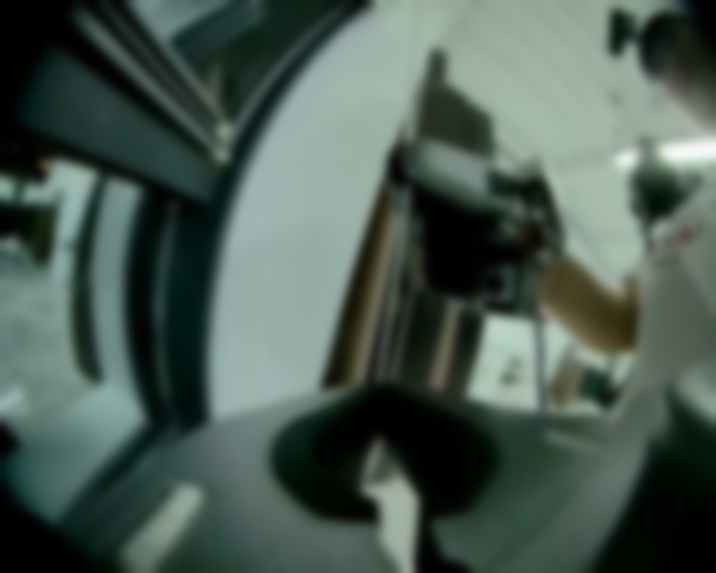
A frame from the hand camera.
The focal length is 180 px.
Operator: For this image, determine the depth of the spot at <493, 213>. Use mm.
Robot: 97
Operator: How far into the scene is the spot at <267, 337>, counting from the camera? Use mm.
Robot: 341
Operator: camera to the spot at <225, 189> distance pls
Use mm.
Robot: 272
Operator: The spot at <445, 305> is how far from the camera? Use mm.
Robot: 534
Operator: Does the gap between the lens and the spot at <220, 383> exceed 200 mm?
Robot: Yes
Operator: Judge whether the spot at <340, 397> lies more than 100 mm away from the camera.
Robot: No
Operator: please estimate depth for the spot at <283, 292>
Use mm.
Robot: 337
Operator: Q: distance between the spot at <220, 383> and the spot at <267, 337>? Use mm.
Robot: 168
